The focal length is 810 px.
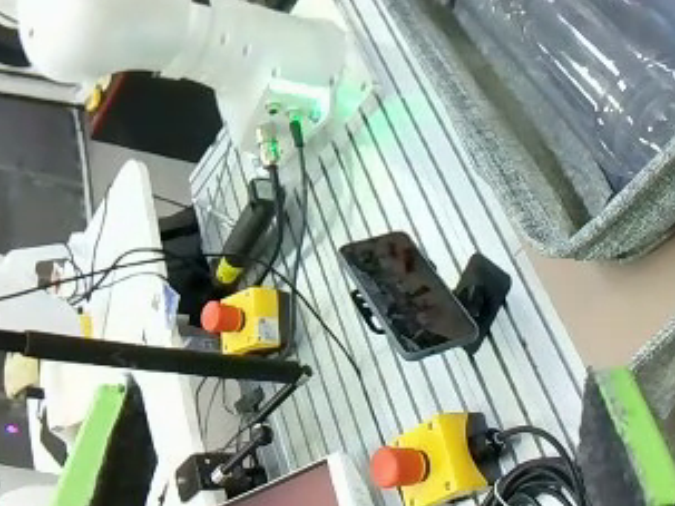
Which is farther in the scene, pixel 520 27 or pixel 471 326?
pixel 471 326

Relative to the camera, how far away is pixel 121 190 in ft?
3.956

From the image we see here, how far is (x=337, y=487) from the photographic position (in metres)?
0.808

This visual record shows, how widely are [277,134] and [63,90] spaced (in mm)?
3052

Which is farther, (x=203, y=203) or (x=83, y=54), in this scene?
(x=203, y=203)

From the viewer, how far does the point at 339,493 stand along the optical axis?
804 millimetres

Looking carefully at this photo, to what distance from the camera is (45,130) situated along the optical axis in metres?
3.745

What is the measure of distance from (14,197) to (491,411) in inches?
129.06

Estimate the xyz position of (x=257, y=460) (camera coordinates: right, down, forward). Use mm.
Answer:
(-102, 265, 1009)

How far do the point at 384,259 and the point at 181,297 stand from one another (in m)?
0.431

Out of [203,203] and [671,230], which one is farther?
[203,203]

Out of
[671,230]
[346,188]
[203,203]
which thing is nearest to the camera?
[671,230]

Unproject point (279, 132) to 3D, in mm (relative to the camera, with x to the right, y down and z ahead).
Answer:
(-72, -148, 992)

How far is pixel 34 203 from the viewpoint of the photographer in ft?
11.789

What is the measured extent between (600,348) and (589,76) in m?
0.177

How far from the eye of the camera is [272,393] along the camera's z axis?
99.4 cm

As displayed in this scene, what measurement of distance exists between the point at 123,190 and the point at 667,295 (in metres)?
0.926

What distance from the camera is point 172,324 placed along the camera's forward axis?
104.5 centimetres

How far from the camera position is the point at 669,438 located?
39.2 cm

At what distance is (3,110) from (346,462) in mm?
3338

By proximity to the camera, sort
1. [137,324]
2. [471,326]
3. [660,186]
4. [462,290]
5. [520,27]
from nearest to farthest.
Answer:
[660,186], [520,27], [471,326], [462,290], [137,324]

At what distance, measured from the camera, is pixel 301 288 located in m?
0.997

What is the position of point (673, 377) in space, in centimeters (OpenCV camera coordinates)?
(16.9, 6.5, 38.3)
